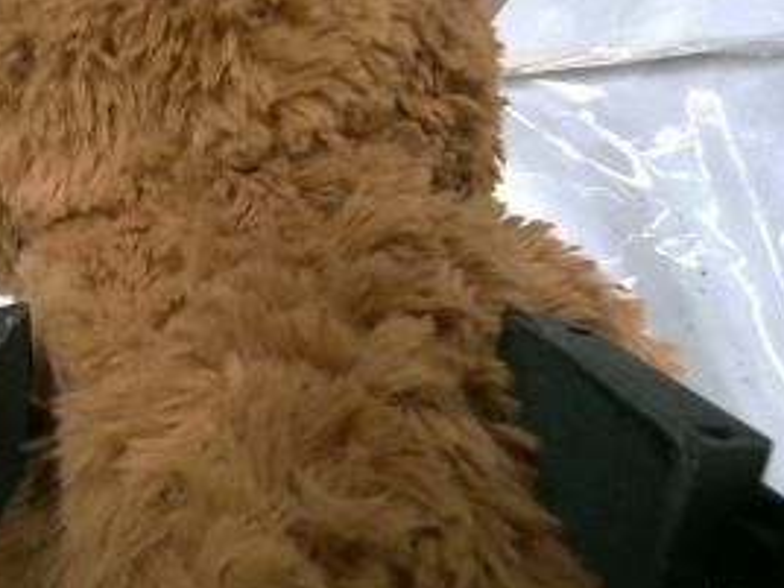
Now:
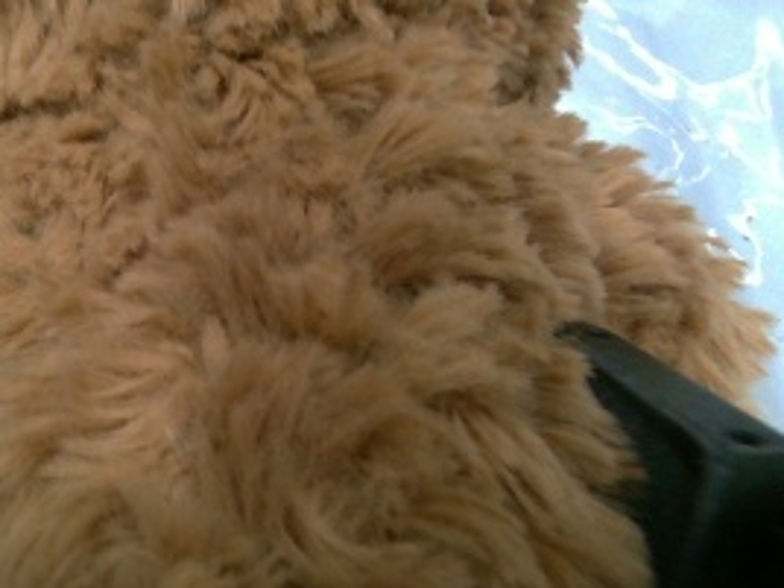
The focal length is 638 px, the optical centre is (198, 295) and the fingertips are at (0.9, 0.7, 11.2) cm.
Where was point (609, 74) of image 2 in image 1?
[571, 154]
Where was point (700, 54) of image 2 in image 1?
[650, 128]
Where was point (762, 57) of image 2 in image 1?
[705, 128]
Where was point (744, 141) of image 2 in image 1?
[691, 202]
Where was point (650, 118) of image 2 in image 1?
[609, 188]
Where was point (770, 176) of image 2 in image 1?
[711, 232]
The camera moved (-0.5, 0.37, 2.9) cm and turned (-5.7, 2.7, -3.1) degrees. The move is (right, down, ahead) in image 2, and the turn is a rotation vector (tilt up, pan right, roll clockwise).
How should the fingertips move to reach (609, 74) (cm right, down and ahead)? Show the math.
Same point in image 1: (571, 154)
Lens distortion: small
With the camera's turn undone = (571, 154) rotated by (5.7, -2.7, 3.1) degrees = (549, 110)
Parallax in x = 549 − 609 = -60 px
Pixels from centre = 549 − 198 = 351 px
Depth = (focal length × move right − pixels from centre × move ahead) / parallax = (638 × (-0.5) − 351 × 2.9) / (-60) = (-319 − 1017.9) / (-60) = -1336.9 / (-60) = 22.3 cm
Right of the camera ≈ 14.5 cm
Down from the camera ≈ -7.8 cm
Offset = (right, down, depth) − fingertips = (14.5, -7.8, 22.3) − (0.9, 0.7, 11.2) = (13.6, -8.5, 11.1) cm
Would the fingertips close on that exact spot? no
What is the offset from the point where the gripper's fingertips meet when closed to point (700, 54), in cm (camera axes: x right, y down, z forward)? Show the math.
Same point in image 1: (650, 128)
Lens distortion: small
With the camera's turn undone = (650, 128) rotated by (5.7, -2.7, 3.1) degrees = (628, 89)
Parallax in x = 628 − 700 = -72 px
Pixels from centre = 628 − 198 = 430 px
Depth = (focal length × move right − pixels from centre × move ahead) / parallax = (638 × (-0.5) − 430 × 2.9) / (-72) = (-319 − 1247) / (-72) = -1566 / (-72) = 21.8 cm
Right of the camera ≈ 17.4 cm
Down from the camera ≈ -8.3 cm
Offset = (right, down, depth) − fingertips = (17.4, -8.3, 21.8) − (0.9, 0.7, 11.2) = (16.5, -9.0, 10.6) cm
Would the fingertips close on that exact spot? no
